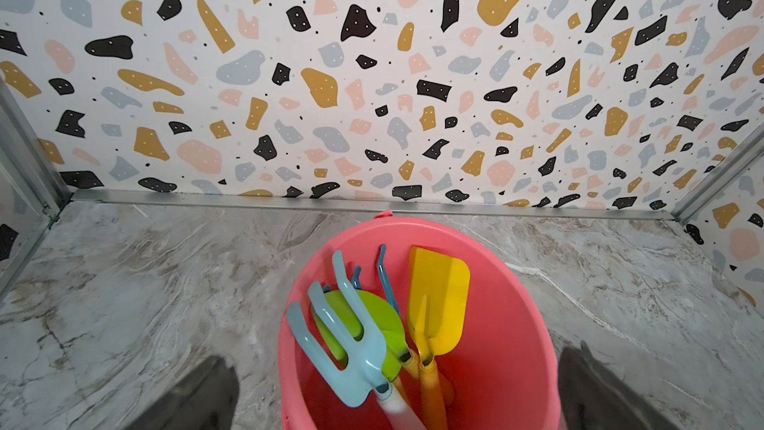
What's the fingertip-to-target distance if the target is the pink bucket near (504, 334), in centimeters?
24.6 centimeters
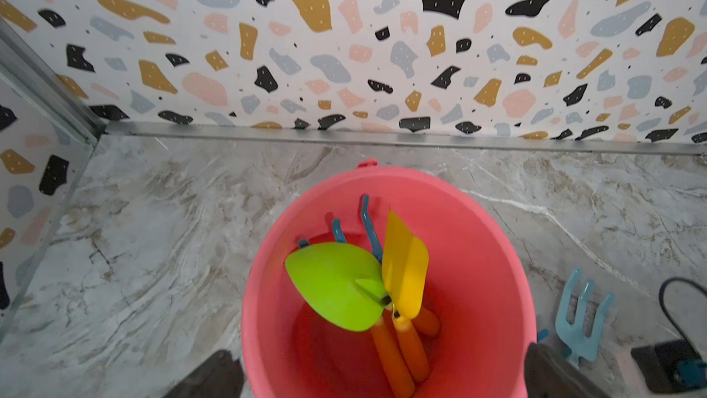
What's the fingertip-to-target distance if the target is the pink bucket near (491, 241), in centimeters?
17.9 centimeters
